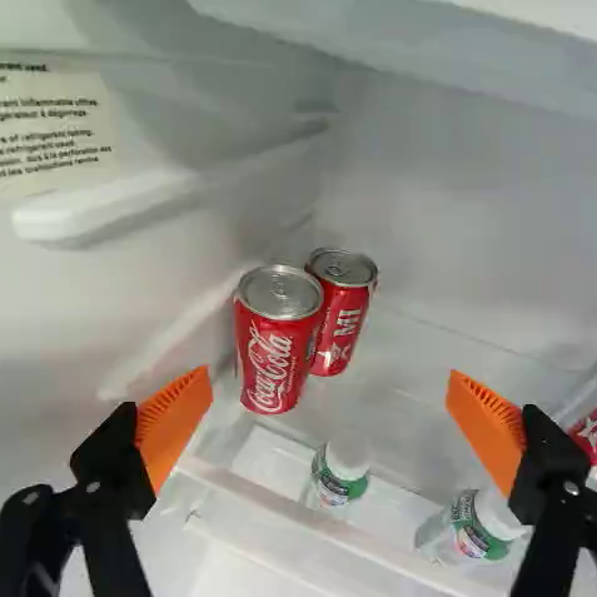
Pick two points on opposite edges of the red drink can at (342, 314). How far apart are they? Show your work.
Real span ≈ 10.5 cm
Edges: (342, 250), (342, 371)
Apparent span = 371 - 250 = 121 px
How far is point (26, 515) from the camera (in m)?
0.090
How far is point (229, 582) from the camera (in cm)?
30.8
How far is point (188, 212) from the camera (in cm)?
15.2
